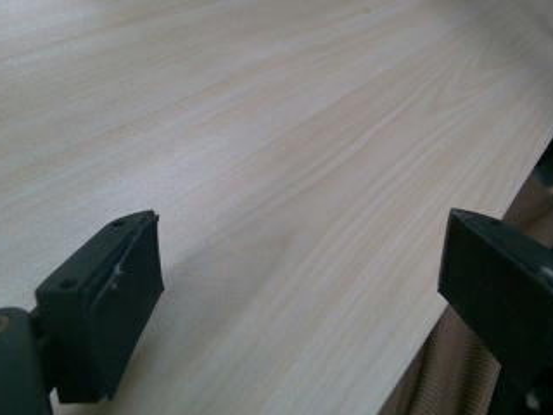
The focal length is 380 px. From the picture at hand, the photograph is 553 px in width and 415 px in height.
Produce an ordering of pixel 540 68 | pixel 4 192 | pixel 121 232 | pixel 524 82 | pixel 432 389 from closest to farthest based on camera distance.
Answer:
pixel 121 232 < pixel 4 192 < pixel 432 389 < pixel 524 82 < pixel 540 68

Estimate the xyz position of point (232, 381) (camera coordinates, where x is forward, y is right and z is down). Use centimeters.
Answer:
(12.5, -1.5, 5.8)

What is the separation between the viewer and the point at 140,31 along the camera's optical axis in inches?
6.67

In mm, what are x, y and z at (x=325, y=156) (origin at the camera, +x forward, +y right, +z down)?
(183, 24, -25)

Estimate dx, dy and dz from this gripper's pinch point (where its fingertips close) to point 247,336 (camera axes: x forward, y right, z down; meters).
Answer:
(0.019, -0.016, 0.038)

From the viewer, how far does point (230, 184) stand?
15.5 centimetres

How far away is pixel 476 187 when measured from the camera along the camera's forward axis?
0.218 metres

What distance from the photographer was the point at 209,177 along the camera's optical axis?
0.153 meters

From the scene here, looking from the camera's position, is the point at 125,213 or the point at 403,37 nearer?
the point at 125,213

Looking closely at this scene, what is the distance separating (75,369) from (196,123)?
11.5 centimetres

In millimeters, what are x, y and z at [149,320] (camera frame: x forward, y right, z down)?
(122, -42, 37)

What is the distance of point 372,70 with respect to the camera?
0.227m

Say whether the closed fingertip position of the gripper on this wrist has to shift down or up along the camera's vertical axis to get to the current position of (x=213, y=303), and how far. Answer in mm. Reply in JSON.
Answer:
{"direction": "down", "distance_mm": 27}

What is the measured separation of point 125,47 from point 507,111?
0.827 ft

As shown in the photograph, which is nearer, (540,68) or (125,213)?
(125,213)

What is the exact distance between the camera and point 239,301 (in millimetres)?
137

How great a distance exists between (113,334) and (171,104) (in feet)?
0.368

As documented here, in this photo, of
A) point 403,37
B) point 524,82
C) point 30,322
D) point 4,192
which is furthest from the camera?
point 524,82

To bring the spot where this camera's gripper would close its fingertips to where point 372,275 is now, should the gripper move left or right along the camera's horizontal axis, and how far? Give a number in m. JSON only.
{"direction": "right", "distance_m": 0.036}

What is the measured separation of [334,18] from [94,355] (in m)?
0.231

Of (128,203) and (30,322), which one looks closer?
(30,322)

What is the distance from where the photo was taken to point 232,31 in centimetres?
19.3

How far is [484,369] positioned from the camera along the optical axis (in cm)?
23.7

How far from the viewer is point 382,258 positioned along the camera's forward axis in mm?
171

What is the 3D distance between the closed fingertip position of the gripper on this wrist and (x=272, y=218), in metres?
0.043

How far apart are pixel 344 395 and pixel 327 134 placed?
117 millimetres

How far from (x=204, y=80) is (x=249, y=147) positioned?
1.54 inches
